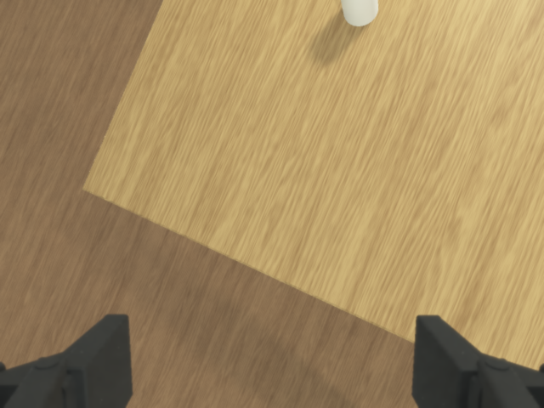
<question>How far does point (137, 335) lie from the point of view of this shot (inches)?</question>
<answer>51.8 in.</answer>
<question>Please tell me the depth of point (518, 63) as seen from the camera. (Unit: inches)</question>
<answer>13.8 in.</answer>
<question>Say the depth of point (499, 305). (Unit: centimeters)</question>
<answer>32.9 cm.</answer>
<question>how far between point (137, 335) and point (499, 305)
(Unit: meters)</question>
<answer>1.198 m.</answer>
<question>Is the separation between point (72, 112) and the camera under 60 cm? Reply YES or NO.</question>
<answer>NO.</answer>
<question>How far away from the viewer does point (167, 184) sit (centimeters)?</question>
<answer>42.9 cm.</answer>
